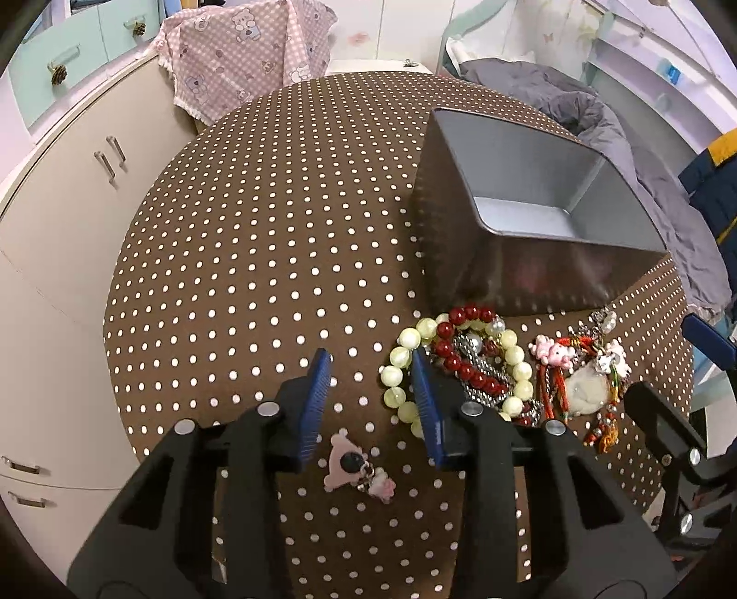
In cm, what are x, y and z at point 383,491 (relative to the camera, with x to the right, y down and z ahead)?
(0.5, 8.7, 9.7)

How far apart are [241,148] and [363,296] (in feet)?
0.587

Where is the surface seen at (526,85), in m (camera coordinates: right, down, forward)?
(0.742, -0.948, 0.950)

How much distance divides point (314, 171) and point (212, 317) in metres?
0.125

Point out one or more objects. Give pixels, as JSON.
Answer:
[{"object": "pale green bead bracelet", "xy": [402, 364]}, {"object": "dark red bead bracelet", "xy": [454, 343]}]

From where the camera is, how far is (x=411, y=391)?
0.122 m

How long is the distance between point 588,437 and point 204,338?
216 mm

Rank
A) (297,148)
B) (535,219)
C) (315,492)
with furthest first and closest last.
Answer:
(297,148) > (535,219) > (315,492)

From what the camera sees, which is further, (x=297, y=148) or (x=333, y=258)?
(x=297, y=148)

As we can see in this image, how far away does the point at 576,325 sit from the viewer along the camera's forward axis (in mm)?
144

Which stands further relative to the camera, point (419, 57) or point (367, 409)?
point (419, 57)

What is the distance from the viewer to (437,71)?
133.3cm

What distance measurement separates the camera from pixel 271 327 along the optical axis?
0.133m

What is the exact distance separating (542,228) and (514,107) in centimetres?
25.0

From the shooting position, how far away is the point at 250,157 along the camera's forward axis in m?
0.203

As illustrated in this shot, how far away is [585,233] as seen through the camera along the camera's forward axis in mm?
175

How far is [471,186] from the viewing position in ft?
0.592

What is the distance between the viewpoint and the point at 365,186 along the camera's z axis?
7.43 inches
